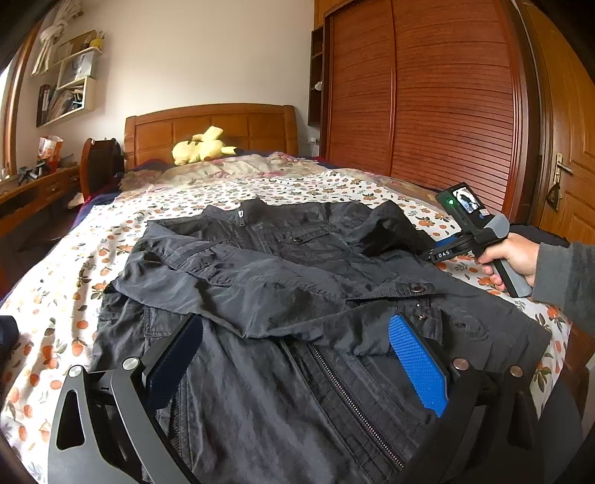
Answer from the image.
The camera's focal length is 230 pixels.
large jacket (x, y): (283, 297)
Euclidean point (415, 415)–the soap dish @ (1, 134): not found
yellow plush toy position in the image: (203, 146)
